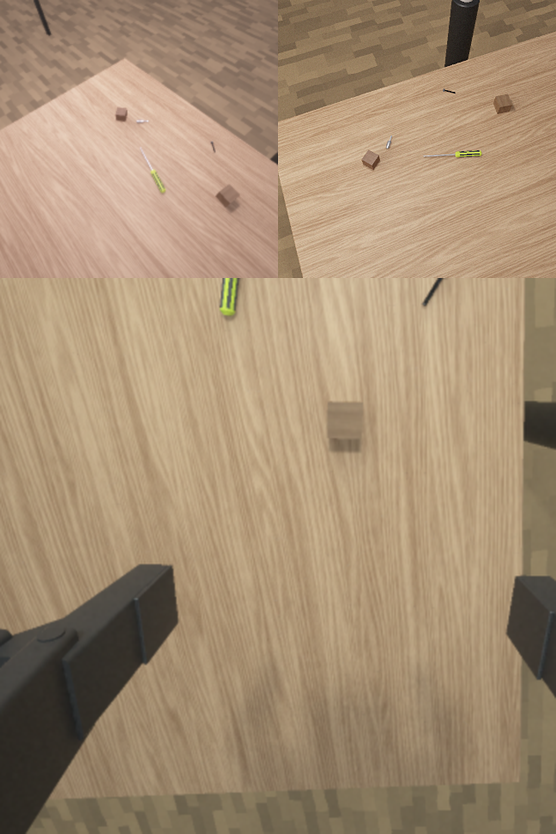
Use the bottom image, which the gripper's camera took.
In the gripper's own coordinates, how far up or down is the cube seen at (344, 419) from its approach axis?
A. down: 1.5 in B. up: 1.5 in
B
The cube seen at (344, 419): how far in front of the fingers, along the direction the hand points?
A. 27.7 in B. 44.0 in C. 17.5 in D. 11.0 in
D
